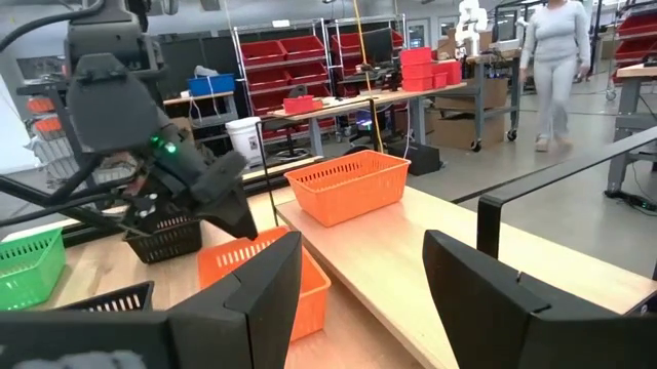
- The gripper tips — how far from the orange basket at <350, 185>?
- The orange basket at <350, 185> is located 328 millimeters from the end effector's fingertips.
